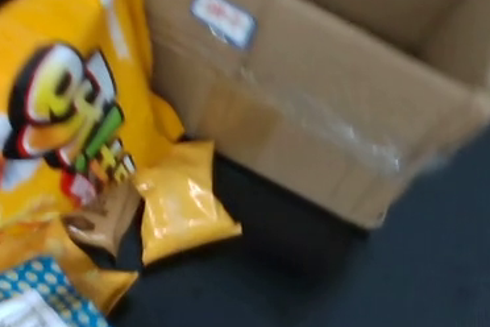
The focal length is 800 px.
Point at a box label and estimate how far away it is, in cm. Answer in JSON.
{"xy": [224, 15], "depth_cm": 46.6}
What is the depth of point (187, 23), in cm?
48.5
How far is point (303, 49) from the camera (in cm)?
45.7
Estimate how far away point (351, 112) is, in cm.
48.0
